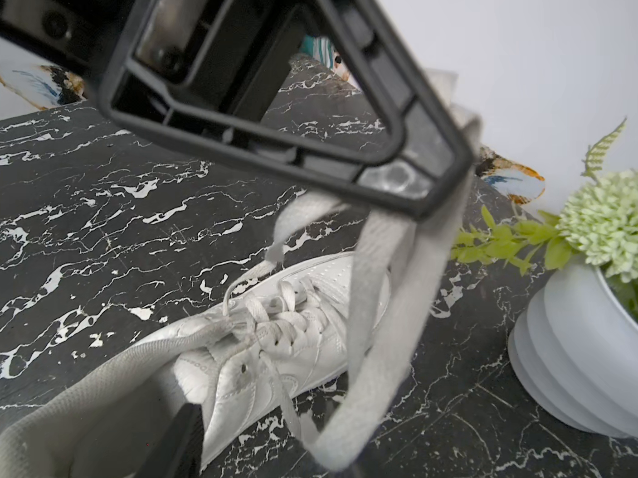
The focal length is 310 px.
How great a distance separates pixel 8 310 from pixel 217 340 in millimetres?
240

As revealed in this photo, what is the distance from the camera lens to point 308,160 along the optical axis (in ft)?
0.229

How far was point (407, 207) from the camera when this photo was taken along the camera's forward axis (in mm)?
66

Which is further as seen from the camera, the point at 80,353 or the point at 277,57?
the point at 80,353

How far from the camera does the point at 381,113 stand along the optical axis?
0.066 metres

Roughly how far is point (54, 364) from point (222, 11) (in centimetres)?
29.2

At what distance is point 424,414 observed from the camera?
0.266 m

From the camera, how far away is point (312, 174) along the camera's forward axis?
6.9cm

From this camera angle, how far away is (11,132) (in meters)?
0.368

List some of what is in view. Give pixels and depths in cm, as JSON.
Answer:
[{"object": "tongue", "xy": [195, 374], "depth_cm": 16.2}]

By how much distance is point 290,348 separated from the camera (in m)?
0.187

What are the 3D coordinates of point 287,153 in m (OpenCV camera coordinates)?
(-0.008, -0.018, 0.069)

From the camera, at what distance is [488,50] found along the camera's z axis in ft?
1.453

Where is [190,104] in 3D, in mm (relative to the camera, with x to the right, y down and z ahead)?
(-33, -32, 72)

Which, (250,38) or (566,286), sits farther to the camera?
(566,286)

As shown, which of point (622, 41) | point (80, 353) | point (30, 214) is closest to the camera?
point (80, 353)

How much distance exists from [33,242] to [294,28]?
1.189 feet

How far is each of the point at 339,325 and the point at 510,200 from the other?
1.147 feet
